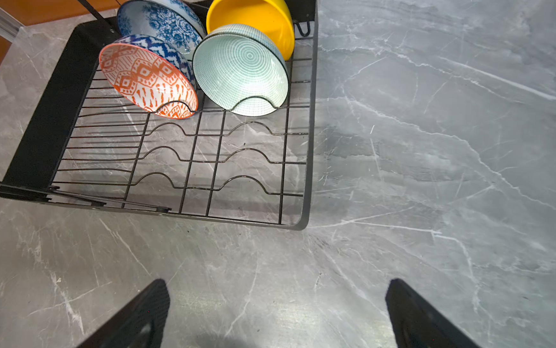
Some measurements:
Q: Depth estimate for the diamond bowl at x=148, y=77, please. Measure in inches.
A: around 12.5 in
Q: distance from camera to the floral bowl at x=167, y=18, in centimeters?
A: around 31.7 cm
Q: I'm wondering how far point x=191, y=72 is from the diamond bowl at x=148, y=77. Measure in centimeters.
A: around 9.5 cm
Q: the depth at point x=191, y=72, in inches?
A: around 10.8 in
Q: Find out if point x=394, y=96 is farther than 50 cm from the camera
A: no
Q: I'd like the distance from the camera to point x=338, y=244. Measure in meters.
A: around 0.243 m
